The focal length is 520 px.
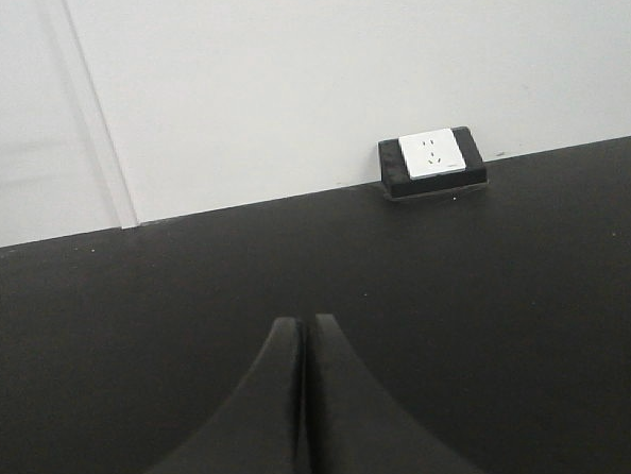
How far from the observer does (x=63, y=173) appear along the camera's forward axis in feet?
2.73

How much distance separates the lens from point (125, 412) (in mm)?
452

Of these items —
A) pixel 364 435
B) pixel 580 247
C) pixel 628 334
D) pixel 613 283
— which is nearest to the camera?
pixel 364 435

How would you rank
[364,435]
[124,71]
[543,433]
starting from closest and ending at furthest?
[364,435], [543,433], [124,71]

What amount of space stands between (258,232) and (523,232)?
35.2 centimetres

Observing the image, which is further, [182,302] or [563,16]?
[563,16]

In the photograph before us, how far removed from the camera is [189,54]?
30.47 inches

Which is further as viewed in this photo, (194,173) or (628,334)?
(194,173)

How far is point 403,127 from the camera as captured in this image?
848 mm

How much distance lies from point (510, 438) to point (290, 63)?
0.60m

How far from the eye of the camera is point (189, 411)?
0.45m

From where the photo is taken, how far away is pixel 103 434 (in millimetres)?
431

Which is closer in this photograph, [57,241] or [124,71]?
[124,71]

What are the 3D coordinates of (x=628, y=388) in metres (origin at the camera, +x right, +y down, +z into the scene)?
(0.229, 0.111, 0.398)

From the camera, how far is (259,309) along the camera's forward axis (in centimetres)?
57.2

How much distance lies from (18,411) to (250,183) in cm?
49.2

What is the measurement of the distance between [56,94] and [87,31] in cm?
10.6

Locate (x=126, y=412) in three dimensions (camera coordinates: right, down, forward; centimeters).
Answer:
(-16.0, 14.9, 45.2)

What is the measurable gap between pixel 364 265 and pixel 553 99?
18.37 inches

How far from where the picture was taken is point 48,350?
54.6cm

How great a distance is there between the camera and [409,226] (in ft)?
2.31

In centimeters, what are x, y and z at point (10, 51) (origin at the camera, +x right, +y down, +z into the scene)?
(-44.0, -26.7, 74.7)
